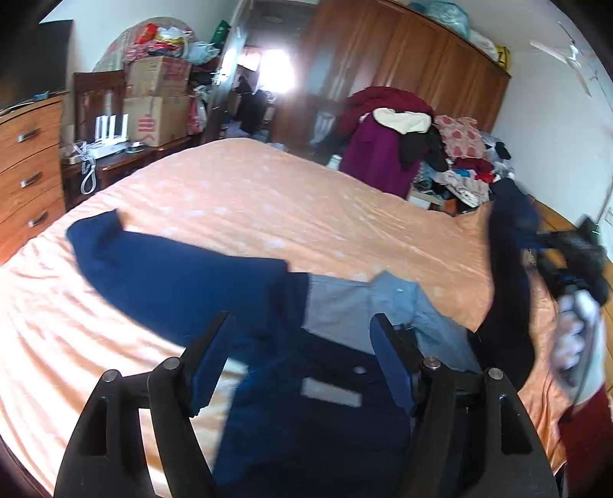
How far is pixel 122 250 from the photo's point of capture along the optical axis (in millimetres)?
348

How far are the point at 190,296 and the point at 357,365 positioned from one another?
28.7cm

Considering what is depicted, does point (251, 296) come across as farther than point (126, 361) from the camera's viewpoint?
Yes

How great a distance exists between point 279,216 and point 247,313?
0.364 metres

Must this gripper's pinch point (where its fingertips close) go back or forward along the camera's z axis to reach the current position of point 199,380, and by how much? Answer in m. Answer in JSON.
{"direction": "back", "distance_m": 0.065}

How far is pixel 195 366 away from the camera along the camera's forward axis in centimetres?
6.8

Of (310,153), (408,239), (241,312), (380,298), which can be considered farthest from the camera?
(310,153)

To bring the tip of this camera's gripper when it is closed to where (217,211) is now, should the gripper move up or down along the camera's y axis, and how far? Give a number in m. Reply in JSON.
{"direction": "up", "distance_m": 0.148}

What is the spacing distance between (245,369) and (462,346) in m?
0.489

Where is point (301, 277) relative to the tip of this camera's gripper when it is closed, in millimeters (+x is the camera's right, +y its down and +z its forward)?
(-7, 10, 346)

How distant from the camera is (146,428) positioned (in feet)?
0.566

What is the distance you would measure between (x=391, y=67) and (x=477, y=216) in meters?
1.492

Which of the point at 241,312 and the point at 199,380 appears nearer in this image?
the point at 199,380

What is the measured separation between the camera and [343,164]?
1.548m

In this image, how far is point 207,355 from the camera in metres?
0.075

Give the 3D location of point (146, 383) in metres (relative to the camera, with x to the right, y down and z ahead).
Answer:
(-0.056, 0.045, 0.060)

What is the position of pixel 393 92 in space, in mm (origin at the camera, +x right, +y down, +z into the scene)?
(715, -1307, 1471)

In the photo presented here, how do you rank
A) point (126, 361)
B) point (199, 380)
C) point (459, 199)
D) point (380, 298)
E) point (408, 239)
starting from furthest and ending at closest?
point (459, 199)
point (408, 239)
point (380, 298)
point (126, 361)
point (199, 380)

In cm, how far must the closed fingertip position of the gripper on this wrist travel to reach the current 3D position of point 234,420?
20.1

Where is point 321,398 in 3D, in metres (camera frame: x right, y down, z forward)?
(0.023, 0.194, 0.277)

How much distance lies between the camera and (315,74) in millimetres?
1666

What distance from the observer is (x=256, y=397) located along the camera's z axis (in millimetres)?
252

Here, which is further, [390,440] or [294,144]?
[294,144]

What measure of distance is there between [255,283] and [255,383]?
180 mm

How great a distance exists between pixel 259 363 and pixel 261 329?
57mm

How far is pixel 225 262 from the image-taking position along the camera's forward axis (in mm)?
425

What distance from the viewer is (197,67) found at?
1.355 metres
